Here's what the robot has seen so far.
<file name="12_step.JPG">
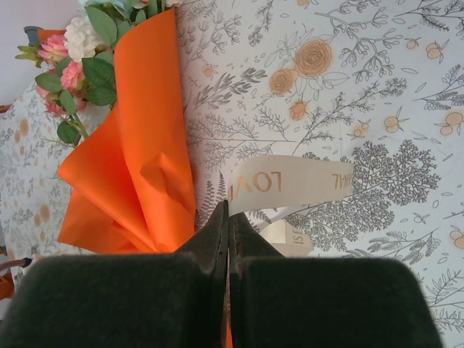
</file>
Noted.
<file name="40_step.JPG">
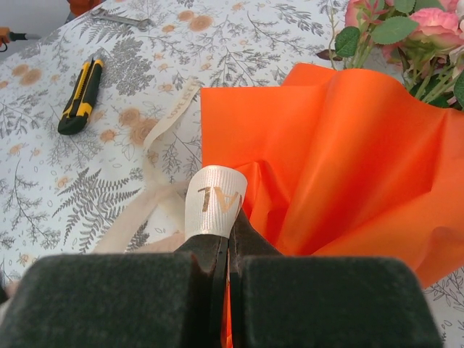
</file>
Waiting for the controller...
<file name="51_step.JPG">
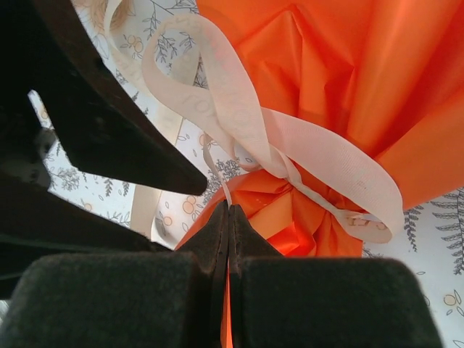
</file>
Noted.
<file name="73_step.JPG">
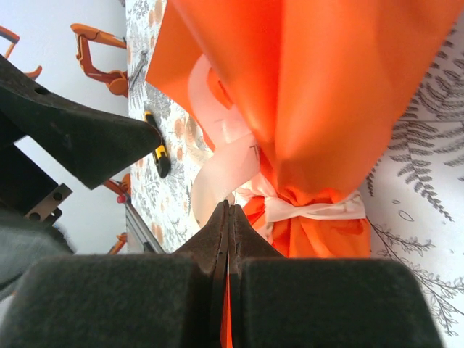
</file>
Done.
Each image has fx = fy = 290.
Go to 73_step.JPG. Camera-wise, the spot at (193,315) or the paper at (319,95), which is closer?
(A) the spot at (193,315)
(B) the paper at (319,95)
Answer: A
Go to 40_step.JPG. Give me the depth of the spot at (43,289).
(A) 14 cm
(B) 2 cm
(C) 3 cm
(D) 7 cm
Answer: C
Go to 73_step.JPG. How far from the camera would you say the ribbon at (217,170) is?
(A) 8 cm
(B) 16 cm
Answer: B
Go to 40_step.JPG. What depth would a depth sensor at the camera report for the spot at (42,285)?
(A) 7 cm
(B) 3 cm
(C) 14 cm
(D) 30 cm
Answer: B
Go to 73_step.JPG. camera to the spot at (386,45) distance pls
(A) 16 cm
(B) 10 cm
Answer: B
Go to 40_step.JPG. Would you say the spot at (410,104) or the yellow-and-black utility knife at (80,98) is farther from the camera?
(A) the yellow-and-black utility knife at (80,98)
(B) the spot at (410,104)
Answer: A
